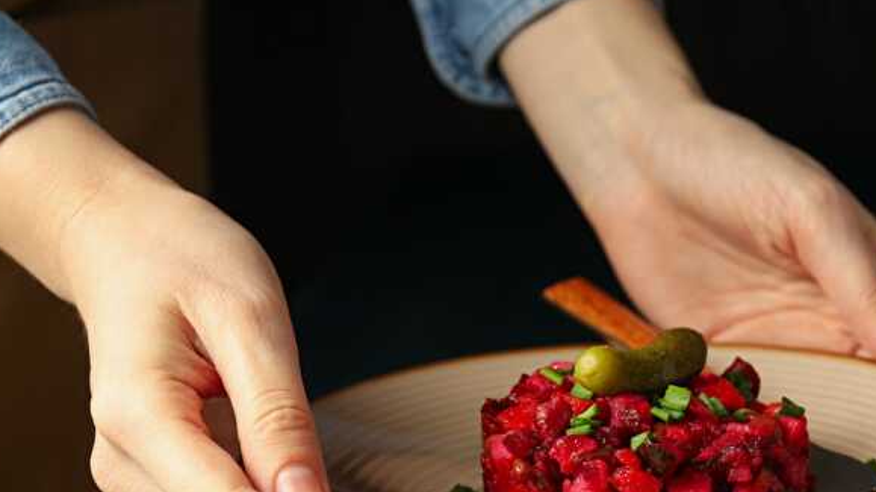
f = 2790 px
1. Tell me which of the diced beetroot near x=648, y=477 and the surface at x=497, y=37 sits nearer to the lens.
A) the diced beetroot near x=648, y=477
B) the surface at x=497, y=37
A)
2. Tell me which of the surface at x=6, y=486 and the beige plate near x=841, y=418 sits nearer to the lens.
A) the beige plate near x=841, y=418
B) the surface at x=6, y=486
A)
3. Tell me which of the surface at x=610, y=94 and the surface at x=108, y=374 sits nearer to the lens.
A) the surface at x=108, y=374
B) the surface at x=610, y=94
A)
